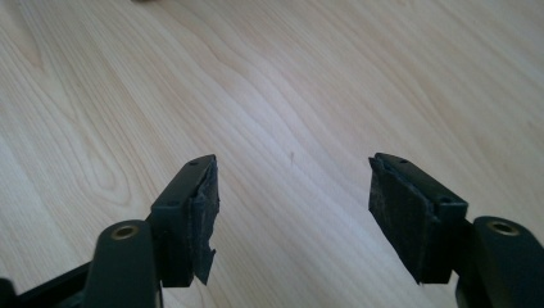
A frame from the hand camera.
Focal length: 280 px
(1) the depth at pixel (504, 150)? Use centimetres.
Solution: 22.1
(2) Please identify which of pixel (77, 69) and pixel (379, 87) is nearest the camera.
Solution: pixel (77, 69)
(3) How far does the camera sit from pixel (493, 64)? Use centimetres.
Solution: 25.4
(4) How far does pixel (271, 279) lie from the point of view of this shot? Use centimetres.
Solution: 16.4
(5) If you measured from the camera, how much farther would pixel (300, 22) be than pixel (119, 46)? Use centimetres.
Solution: 3.4
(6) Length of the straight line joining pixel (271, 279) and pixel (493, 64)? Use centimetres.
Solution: 27.2
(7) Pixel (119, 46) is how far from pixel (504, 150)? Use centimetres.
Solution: 30.9
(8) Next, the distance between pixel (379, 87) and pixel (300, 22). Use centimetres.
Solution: 8.7
